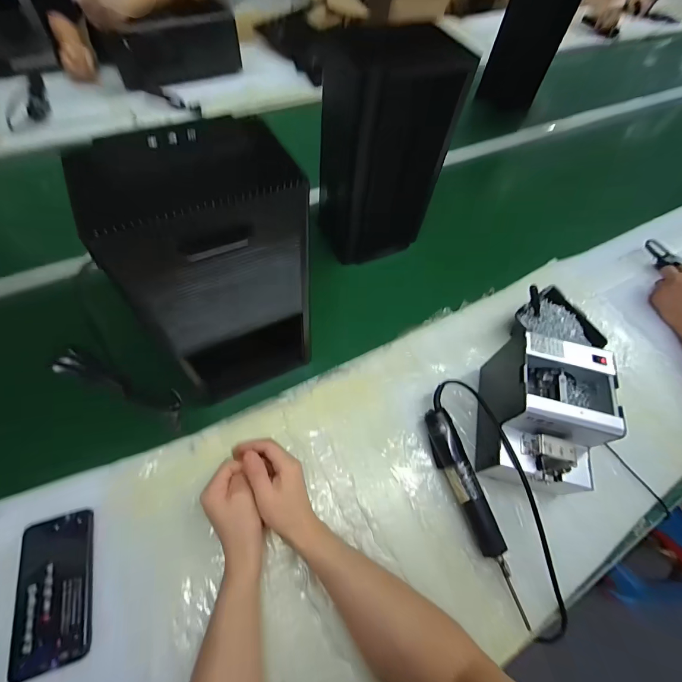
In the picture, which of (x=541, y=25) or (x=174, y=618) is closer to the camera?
(x=174, y=618)

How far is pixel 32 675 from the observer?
0.36 metres

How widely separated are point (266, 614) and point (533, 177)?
197.3 centimetres

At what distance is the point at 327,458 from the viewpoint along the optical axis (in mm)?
511

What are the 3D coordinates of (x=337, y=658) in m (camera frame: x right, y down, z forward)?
(-0.004, 0.374, 0.401)

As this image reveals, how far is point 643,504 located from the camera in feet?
1.67

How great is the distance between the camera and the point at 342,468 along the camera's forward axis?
0.50 metres

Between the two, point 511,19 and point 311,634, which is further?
point 511,19

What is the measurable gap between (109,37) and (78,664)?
4.359 feet

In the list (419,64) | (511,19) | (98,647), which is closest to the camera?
(98,647)

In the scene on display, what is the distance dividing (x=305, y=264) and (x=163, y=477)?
0.36m

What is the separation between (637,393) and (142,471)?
839 mm

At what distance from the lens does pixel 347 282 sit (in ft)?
2.59

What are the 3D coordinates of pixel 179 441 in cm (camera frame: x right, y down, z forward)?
(-23.9, 14.8, 50.3)

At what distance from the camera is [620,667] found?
1.19 metres

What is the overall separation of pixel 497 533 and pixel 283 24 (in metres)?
1.62

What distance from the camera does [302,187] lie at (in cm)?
31.3

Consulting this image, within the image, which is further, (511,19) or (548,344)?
(511,19)

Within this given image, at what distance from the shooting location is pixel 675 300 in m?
0.72

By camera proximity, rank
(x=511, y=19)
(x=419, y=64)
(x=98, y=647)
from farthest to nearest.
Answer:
(x=511, y=19), (x=419, y=64), (x=98, y=647)

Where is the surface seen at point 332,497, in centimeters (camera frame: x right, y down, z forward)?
(-1.2, 22.2, 48.4)

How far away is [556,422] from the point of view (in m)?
0.43

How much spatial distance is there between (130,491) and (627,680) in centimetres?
176.0
